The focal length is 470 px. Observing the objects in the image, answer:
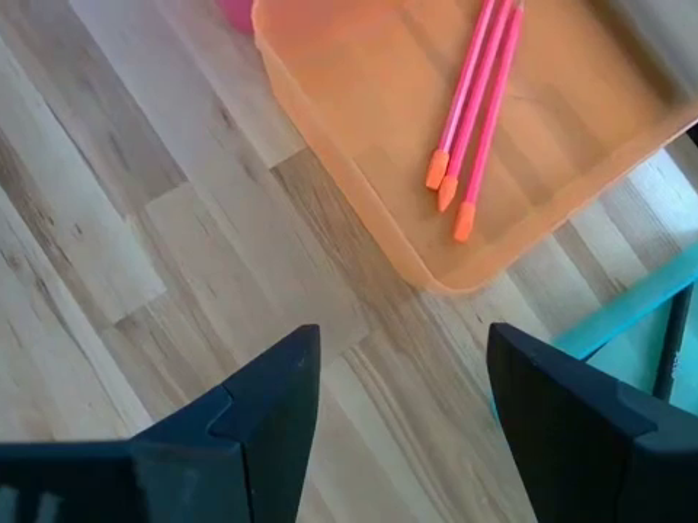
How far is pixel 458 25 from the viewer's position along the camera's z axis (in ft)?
1.09

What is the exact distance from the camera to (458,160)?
1.008ft

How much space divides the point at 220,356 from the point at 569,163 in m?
0.26

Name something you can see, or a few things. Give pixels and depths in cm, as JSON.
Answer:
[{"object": "orange bin", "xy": [326, 87], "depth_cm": 31.0}]

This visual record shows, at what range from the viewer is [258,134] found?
0.30m

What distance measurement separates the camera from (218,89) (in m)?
0.30

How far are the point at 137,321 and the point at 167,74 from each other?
0.15 m

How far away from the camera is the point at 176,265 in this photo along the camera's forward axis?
0.910ft

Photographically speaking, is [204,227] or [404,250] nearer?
[404,250]

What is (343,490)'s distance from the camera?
267mm

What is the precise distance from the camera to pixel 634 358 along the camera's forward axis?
305mm

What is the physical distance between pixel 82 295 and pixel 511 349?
0.25 metres

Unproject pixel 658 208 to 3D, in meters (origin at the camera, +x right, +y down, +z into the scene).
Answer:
(0.222, -0.038, 0.328)

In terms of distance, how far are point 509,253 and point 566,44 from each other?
16.8cm

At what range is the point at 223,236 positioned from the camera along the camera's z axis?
0.932ft

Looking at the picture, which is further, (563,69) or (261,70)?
(563,69)

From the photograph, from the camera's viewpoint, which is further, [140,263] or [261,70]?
[261,70]

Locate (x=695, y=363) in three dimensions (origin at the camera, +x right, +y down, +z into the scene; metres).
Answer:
(0.236, 0.070, 0.309)
